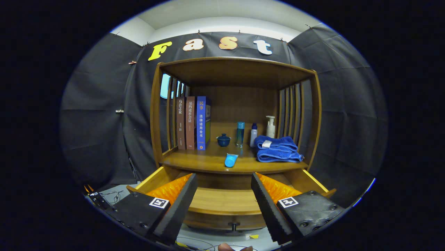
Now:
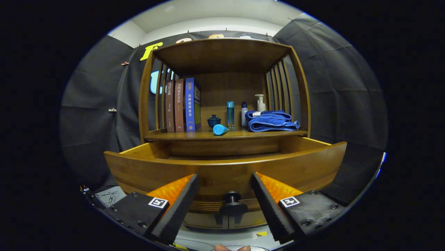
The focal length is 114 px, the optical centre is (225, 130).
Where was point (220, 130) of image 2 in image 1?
[231, 163]
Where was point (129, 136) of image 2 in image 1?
[136, 137]
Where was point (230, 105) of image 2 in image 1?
[240, 126]
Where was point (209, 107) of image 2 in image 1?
[219, 123]
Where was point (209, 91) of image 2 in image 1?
[220, 106]
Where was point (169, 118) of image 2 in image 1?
[180, 136]
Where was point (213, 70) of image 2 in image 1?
[226, 84]
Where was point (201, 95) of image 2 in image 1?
[212, 110]
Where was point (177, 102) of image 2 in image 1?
[188, 122]
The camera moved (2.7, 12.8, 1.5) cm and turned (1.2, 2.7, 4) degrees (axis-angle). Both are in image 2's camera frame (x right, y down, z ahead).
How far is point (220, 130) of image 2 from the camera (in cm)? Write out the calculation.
In image 1: (231, 163)
Lens distortion: too large to triangulate
Depth ≈ 36.0 cm
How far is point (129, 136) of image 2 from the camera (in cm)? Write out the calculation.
In image 1: (136, 137)
Lens distortion: too large to triangulate
Depth ≈ 102.2 cm
